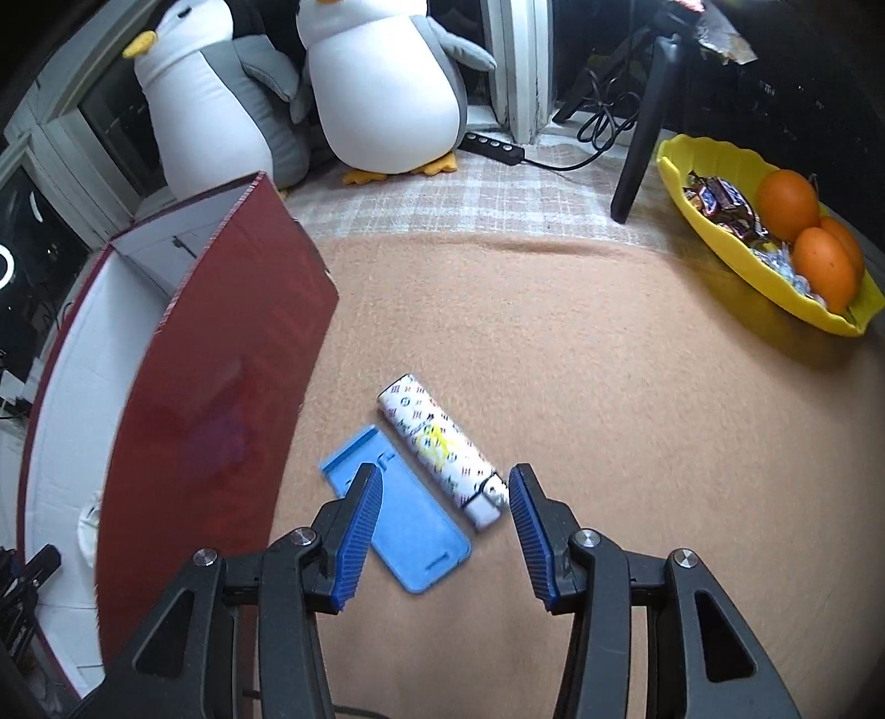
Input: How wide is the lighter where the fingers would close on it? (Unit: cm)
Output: Around 2.4 cm.
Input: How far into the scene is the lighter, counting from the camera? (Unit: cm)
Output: Around 15.3 cm.
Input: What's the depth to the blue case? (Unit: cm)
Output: Around 14.8 cm.
